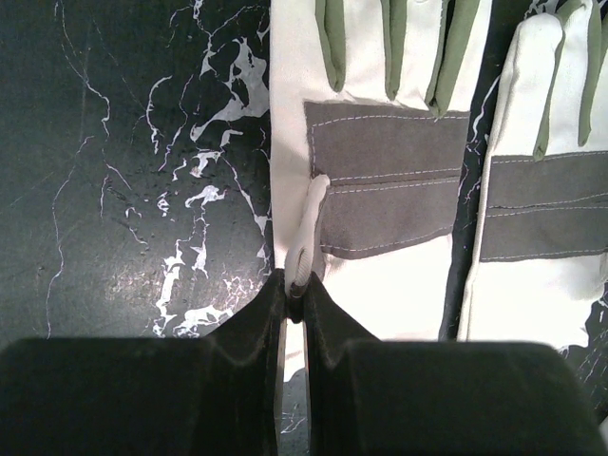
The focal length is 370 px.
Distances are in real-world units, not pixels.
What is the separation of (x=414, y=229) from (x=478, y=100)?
0.092m

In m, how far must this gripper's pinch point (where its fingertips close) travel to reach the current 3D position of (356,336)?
0.069

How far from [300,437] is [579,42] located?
324mm

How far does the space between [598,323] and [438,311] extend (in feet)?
0.573

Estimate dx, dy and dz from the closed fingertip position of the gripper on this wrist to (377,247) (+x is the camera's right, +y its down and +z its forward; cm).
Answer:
(4.6, -1.0, 5.7)

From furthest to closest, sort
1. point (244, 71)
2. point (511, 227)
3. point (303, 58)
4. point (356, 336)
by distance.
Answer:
point (511, 227) > point (244, 71) > point (303, 58) > point (356, 336)

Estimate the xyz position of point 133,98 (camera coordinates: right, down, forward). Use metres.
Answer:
(-0.084, -0.068, 0.189)

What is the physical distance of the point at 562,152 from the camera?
24.3 centimetres

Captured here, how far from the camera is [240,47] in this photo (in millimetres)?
193

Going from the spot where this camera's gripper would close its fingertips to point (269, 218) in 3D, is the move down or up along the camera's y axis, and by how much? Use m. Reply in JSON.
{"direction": "up", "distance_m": 0.026}

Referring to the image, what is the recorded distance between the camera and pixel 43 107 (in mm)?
182

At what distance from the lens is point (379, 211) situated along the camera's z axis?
8.03 inches

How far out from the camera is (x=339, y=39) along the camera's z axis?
17.8cm

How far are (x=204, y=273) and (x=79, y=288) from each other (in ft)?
0.234

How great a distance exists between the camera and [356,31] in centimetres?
17.7

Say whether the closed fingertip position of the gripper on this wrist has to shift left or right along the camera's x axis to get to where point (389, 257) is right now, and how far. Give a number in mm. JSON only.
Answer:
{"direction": "right", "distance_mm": 54}

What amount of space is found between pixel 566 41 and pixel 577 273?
160mm

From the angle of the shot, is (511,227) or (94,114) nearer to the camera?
(94,114)

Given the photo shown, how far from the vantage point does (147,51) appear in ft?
0.605

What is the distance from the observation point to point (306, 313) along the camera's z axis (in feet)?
0.350

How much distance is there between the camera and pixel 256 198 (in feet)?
0.718

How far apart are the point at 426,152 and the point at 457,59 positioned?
0.165 ft

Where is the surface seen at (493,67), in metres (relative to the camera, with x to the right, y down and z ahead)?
(0.120, -0.100, 0.225)

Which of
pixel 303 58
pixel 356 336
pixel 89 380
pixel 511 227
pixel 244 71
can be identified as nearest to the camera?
pixel 89 380

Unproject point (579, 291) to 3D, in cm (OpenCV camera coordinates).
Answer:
(21.5, 4.6, 28.1)

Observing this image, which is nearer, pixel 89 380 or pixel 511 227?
pixel 89 380
